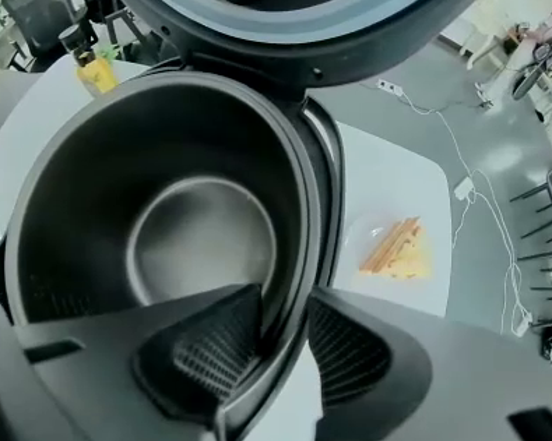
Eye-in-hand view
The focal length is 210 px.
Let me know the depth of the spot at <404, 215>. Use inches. Around 13.6in.
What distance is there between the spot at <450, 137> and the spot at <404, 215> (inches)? I get 65.6in.
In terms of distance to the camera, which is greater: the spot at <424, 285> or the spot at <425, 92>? That's the spot at <425, 92>.
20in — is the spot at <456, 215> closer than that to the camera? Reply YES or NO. NO
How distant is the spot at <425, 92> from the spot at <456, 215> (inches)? They're about 45.7in apart.
